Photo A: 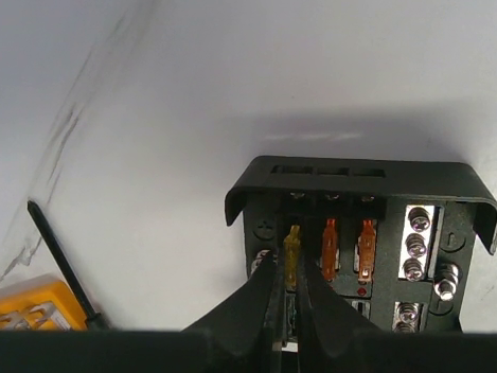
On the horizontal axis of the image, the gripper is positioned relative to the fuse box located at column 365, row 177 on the left.
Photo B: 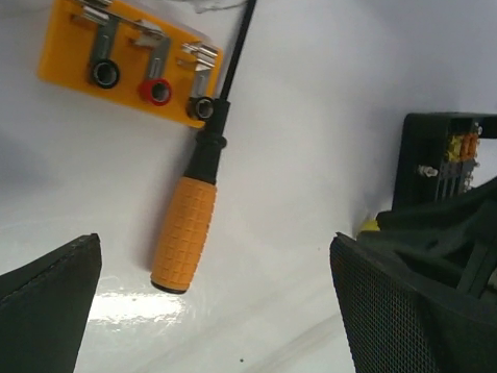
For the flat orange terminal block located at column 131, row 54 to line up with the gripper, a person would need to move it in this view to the right.
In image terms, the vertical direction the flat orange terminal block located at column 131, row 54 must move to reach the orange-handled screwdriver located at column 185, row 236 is down.
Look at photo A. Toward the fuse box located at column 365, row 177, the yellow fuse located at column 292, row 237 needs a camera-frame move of 0.025 m right, 0.021 m up and 0.002 m back.
